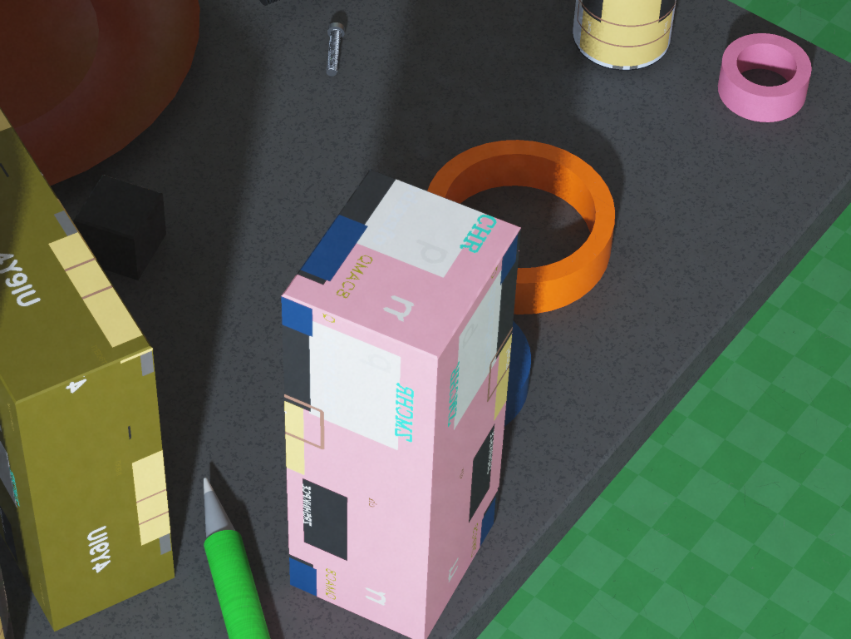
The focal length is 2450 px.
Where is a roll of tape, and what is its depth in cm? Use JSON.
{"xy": [759, 96], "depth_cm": 128.6}
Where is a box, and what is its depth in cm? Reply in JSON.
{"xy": [396, 400], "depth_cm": 96.5}
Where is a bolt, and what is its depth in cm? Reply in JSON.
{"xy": [334, 47], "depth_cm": 131.7}
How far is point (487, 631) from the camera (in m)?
2.18
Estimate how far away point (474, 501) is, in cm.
108.1
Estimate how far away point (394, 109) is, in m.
1.30
